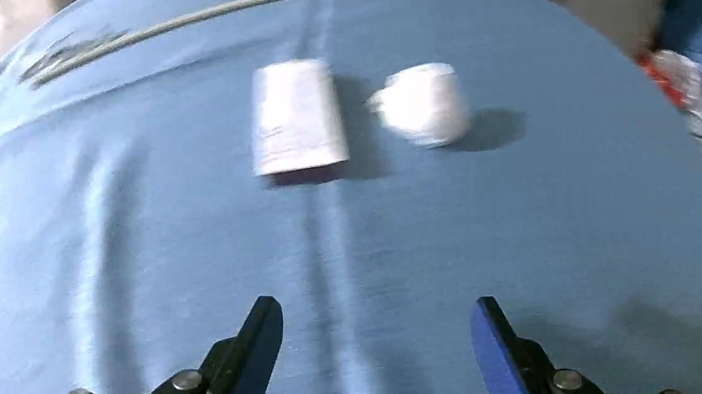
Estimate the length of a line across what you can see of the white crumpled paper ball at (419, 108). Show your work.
Actual size: about 5.3 cm
Endpoints: (405, 69), (433, 146)
Size in the image = sqrt((433 - 405)^2 + (146 - 69)^2) = 82 px
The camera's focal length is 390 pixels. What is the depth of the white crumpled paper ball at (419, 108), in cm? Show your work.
Depth = focal length * actual size / size in the image = 390 * 5.3 / 82 = 25.2 cm
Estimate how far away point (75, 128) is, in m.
0.24
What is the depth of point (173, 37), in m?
0.33
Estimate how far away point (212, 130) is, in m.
0.25
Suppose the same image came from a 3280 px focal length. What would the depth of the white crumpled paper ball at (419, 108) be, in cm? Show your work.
Depth = focal length * actual size / size in the image = 3280 * 5.3 / 82 = 212.0 cm
